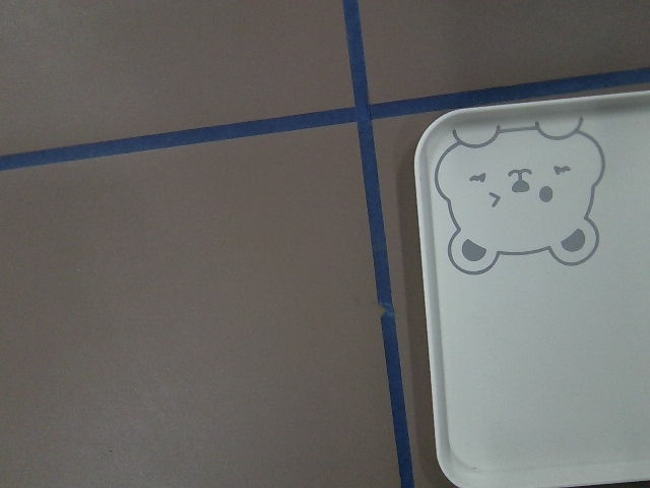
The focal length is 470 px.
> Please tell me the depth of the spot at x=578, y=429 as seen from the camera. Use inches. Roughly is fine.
13
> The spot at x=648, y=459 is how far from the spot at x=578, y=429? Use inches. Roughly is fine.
2
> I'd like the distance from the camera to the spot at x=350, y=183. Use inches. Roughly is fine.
13
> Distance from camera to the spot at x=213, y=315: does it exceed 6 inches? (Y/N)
Y
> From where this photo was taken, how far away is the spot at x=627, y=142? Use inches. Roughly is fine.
12
